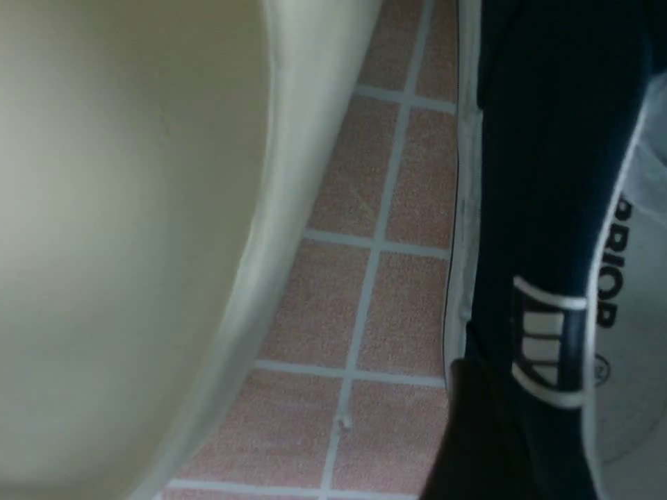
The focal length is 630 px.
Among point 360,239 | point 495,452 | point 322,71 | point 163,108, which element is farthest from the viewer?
point 360,239

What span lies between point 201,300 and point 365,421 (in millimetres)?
72

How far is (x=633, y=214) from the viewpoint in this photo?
17.3 cm

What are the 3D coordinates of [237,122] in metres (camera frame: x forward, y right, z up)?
(0.142, -0.022, 0.029)

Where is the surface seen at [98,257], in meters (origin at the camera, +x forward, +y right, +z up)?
(0.152, -0.056, -0.002)

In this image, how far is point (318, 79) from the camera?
0.12 meters

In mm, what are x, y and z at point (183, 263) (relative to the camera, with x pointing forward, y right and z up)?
(152, -36, -3)

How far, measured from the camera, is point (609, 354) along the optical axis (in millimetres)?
184

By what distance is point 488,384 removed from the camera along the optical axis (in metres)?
0.11

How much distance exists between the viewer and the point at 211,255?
14.7 cm

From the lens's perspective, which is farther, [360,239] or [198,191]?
[360,239]

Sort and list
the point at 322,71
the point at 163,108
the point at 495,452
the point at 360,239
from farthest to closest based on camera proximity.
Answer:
the point at 360,239 → the point at 163,108 → the point at 322,71 → the point at 495,452

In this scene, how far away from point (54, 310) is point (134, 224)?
29 millimetres

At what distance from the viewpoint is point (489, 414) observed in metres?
0.10

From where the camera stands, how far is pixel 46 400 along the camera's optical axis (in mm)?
159

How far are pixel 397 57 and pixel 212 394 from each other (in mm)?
98

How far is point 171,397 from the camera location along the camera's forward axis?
14.9 cm

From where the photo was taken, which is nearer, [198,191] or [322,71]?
[322,71]

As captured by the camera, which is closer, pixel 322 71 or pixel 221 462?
pixel 322 71

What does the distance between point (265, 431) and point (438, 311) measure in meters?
0.06

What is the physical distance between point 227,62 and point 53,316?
74mm

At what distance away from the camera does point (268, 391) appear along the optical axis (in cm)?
18.5

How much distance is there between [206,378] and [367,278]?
60 mm
